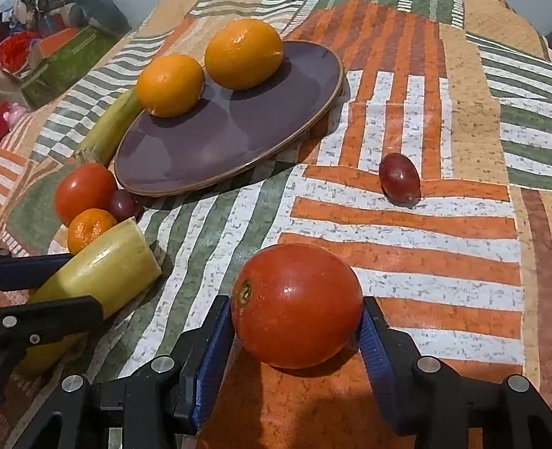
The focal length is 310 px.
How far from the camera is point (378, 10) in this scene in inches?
11.61

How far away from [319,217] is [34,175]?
32.2cm

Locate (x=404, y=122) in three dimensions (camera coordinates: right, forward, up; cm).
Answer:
(7.8, 17.3, 6.3)

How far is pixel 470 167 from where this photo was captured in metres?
0.15

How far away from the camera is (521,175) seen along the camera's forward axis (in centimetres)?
13.6

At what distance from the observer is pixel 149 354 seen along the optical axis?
0.13 meters

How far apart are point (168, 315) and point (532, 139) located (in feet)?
0.77

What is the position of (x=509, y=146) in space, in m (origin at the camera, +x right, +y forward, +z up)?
(0.141, 0.147, 0.048)

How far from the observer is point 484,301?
0.10 meters

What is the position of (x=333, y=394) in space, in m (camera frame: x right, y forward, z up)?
(0.020, 0.101, -0.062)

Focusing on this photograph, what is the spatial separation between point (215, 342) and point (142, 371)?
25mm

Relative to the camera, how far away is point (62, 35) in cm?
104.0

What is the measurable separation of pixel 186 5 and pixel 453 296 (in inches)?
22.67

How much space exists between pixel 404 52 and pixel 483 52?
78 millimetres

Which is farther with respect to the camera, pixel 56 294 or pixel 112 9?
pixel 112 9

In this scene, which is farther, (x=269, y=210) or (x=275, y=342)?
(x=269, y=210)

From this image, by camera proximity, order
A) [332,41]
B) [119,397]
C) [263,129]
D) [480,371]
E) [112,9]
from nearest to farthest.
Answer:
1. [119,397]
2. [480,371]
3. [263,129]
4. [332,41]
5. [112,9]

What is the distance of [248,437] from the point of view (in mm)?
95

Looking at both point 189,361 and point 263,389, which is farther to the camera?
point 263,389

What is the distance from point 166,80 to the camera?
23.4cm

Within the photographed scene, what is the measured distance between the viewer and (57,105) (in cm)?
35.3

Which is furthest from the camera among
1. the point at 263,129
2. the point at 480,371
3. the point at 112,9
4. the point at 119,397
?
the point at 112,9
